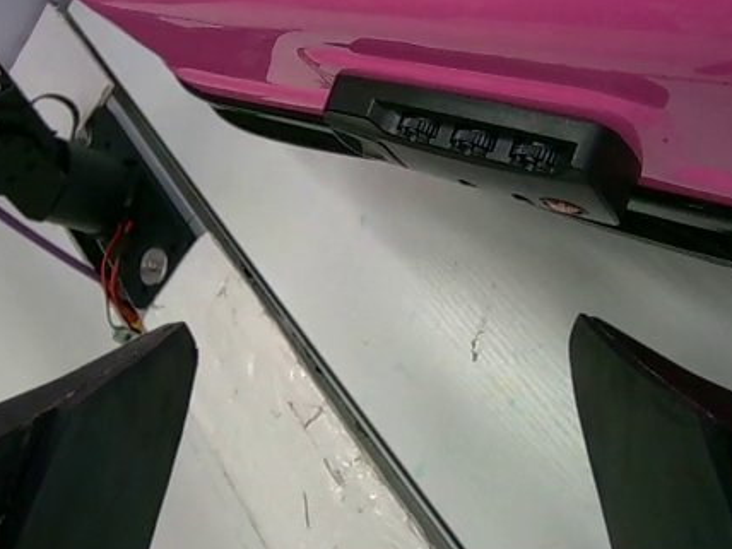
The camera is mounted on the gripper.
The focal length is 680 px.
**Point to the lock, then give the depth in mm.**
(481, 146), 152 mm

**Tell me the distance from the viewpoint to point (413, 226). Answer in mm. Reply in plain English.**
373 mm, roughly.

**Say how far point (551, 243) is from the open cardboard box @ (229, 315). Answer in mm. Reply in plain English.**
This photo doesn't show any open cardboard box.

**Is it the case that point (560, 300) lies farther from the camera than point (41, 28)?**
nope

